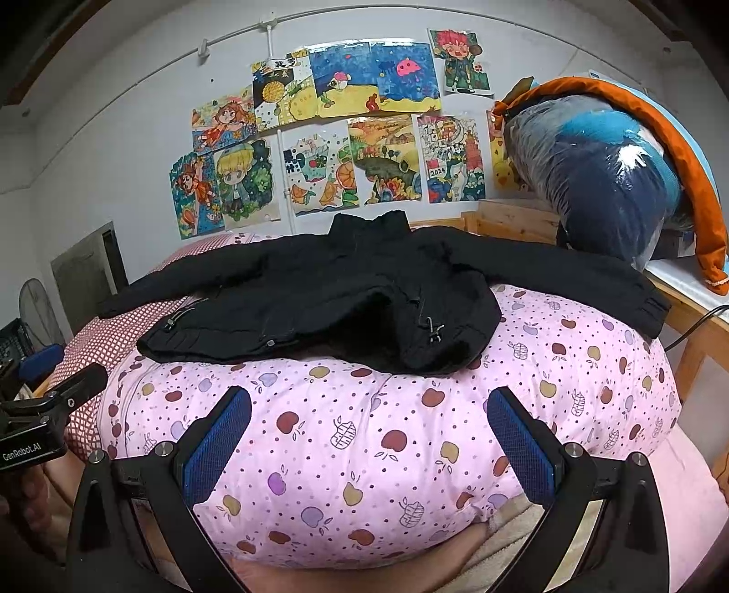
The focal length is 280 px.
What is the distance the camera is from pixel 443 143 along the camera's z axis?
37.39 inches

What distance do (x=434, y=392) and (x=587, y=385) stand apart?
153 millimetres

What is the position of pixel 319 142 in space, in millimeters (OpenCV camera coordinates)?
(-172, -609, 895)

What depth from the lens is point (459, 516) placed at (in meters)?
0.158

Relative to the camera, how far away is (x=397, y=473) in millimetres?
168

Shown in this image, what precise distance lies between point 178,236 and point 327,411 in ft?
3.648

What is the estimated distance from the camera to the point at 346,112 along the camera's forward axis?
85.8 centimetres

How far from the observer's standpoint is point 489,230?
956 millimetres

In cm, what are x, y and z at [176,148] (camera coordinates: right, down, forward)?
(-75.8, -64.1, 79.7)

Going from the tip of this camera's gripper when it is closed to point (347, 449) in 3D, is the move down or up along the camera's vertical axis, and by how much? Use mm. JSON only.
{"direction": "down", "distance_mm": 64}

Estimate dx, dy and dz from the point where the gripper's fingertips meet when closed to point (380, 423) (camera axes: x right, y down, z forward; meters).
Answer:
(0.009, 0.048, 0.065)

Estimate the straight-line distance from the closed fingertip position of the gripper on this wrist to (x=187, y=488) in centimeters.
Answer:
9.1

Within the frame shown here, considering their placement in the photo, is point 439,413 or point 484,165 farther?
point 484,165

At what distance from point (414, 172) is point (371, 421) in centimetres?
101.2

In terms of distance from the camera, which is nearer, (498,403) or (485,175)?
(498,403)

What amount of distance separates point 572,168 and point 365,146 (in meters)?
0.739

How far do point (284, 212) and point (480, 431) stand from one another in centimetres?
99.5

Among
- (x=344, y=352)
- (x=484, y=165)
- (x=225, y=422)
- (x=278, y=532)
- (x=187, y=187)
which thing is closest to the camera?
(x=225, y=422)

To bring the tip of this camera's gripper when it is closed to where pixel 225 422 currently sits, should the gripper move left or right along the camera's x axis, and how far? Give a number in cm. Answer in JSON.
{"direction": "left", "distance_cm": 5.3}

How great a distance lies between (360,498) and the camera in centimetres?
16.1

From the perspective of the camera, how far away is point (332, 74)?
0.784 meters

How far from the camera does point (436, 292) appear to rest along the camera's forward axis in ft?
0.975

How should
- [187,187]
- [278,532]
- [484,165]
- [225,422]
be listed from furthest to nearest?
[484,165]
[187,187]
[278,532]
[225,422]

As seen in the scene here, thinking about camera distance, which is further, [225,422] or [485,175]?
[485,175]

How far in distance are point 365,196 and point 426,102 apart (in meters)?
0.476

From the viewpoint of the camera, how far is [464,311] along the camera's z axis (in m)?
0.273

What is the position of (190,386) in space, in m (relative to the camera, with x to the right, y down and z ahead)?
(-0.168, 0.074, 0.223)
